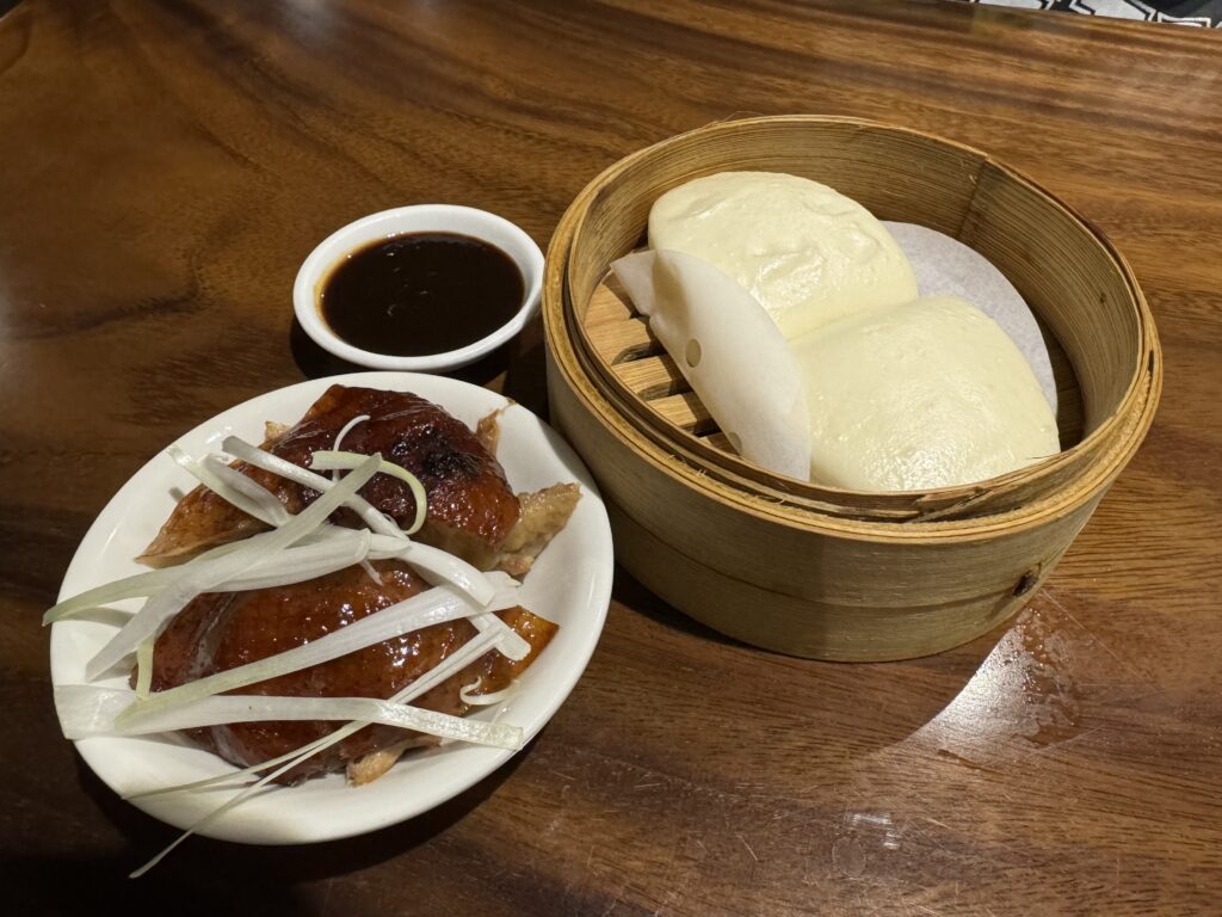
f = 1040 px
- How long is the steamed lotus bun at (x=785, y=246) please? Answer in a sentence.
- The longest measurement of the steamed lotus bun at (x=785, y=246) is around 0.091 m.
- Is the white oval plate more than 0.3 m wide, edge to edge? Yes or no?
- No
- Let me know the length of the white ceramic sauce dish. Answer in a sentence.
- In the real world, the longest dimension of the white ceramic sauce dish is about 0.095 m.
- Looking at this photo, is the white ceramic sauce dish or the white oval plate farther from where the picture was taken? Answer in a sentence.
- Ranking the white ceramic sauce dish and the white oval plate by depth, the farther comes out as the white ceramic sauce dish.
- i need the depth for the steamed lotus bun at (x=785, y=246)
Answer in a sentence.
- The camera's distance to the steamed lotus bun at (x=785, y=246) comes out to 0.345 m.
